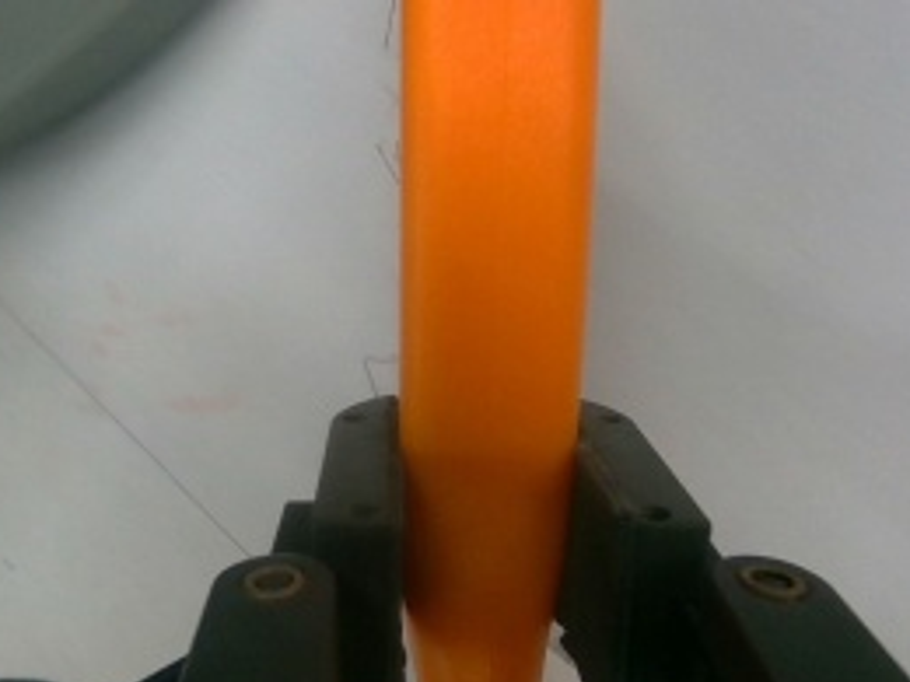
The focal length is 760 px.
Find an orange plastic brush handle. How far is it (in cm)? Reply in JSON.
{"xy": [498, 54], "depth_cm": 8.0}
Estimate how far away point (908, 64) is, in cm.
14.2
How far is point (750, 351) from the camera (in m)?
0.144
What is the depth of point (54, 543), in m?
0.198
